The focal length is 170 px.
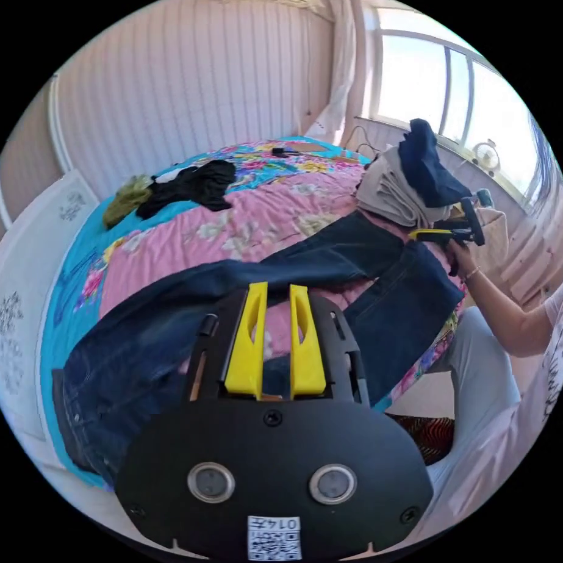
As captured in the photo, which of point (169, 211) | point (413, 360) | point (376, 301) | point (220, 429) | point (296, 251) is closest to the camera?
point (220, 429)

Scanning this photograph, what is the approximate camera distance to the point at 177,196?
77.4 cm

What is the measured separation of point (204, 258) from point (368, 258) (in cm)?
50.8

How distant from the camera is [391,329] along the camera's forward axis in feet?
1.114

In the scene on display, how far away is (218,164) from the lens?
91.6 centimetres

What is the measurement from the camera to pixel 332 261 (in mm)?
470

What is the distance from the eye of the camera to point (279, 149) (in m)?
1.136

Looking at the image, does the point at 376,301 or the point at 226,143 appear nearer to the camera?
the point at 376,301

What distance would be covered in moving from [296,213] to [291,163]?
0.641 metres

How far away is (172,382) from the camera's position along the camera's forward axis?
0.907ft

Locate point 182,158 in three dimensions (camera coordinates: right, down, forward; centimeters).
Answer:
(-103.3, -129.2, 135.4)

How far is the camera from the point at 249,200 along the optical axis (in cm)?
68.6

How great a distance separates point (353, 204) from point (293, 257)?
0.427 m

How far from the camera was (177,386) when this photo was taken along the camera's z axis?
27.2 centimetres

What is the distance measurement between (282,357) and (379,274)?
355mm

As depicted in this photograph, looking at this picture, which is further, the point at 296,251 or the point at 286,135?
the point at 286,135

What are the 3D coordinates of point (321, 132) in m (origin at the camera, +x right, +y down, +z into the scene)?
(0.485, -1.812, 1.587)

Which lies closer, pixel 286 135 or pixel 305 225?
pixel 305 225

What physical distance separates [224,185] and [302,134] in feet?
5.447

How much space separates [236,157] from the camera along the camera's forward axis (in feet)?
3.855

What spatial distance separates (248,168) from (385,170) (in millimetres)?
855

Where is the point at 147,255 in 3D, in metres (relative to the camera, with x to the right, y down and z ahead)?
(-0.503, -0.100, 0.524)

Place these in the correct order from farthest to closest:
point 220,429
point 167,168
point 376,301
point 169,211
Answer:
point 167,168
point 169,211
point 376,301
point 220,429
